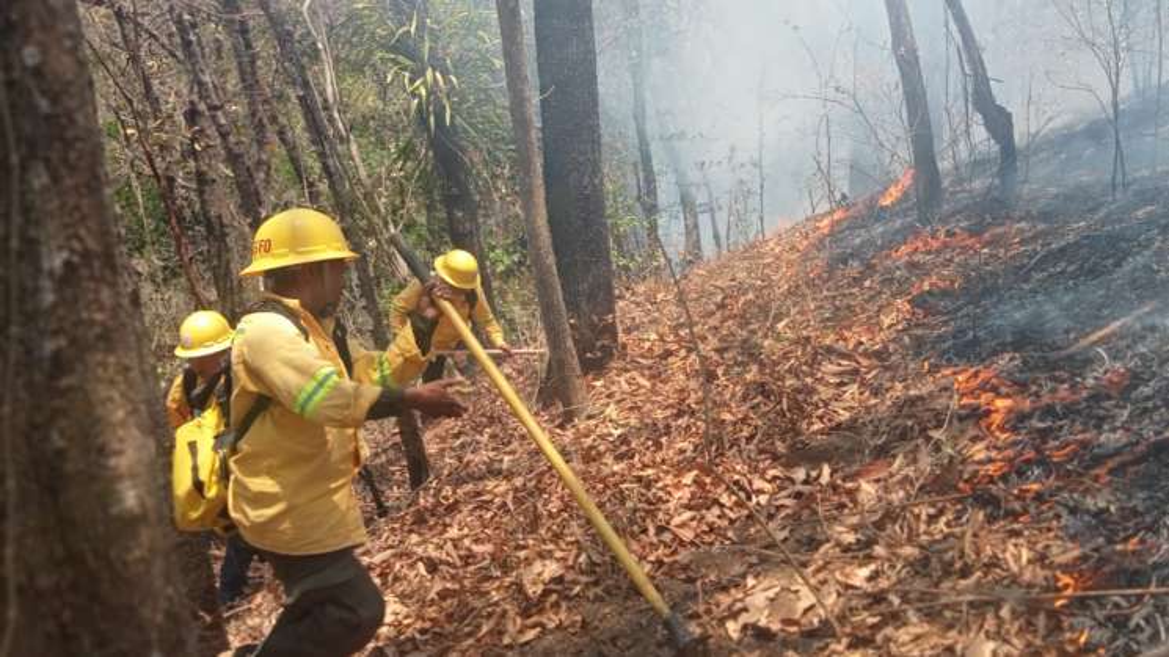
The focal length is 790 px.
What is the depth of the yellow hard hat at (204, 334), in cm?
464.8
